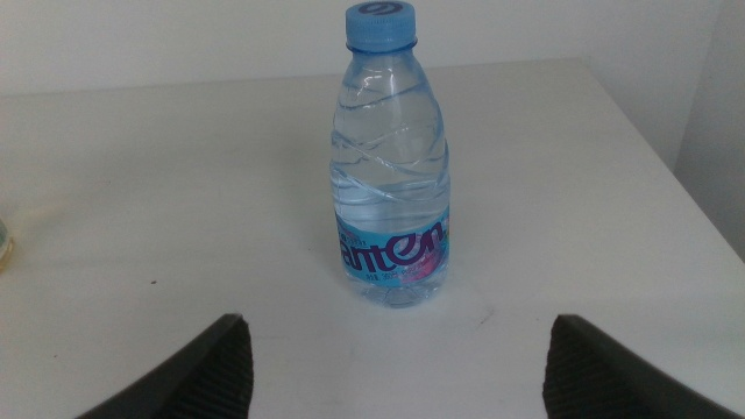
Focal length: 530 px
Question for the scene: gripper goes 100 millimeters ahead in its facing direction — is the bottle seen at column 389, row 146 still beyond it?
Yes
Determine the vertical component, in the gripper camera image, of the bottle seen at column 389, row 146's offset from the gripper's pointing line. Report lengths in mm. Number only. Count down as positive.
-11
